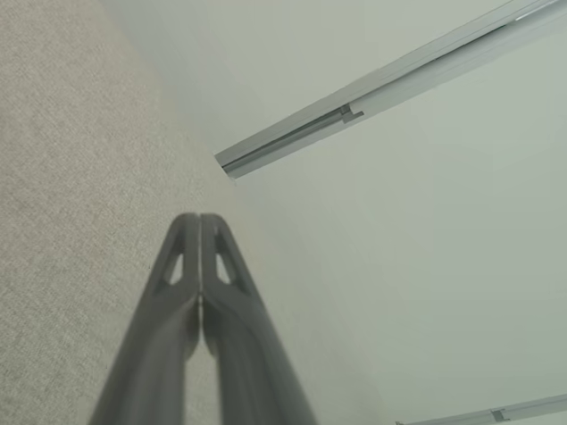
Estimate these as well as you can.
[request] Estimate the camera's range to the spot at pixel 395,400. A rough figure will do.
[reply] roughly 130 centimetres
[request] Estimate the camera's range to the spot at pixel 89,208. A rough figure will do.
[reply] roughly 23 centimetres
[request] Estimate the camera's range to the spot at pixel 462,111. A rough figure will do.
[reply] roughly 78 centimetres
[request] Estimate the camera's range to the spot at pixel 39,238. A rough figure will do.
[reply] roughly 19 centimetres
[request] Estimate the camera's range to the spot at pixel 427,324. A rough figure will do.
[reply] roughly 111 centimetres
